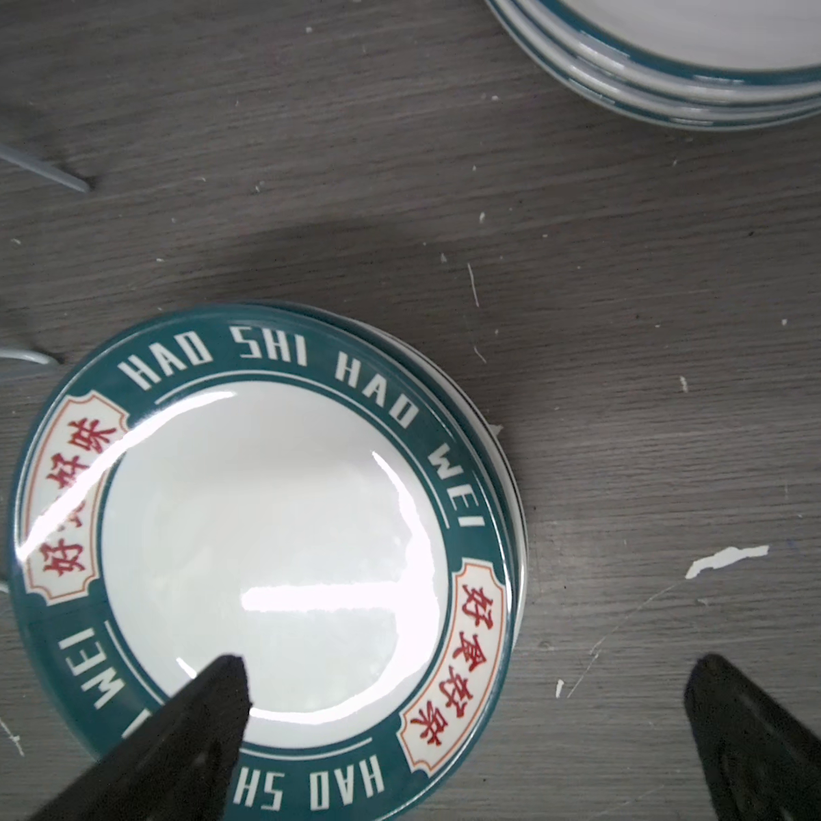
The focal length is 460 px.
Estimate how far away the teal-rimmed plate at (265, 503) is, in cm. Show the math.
Physical size ≈ 17.5 cm
Edges: (9, 557), (522, 567)
Apparent size = √((522 - 9)² + (567 - 557)²) = 513 px
Distance from the camera = focal length × physical size / apparent size = 460 × 17.5 / 513 = 15.7 cm
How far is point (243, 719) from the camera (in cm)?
9.3
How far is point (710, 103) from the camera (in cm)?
13.7
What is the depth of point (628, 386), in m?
0.18
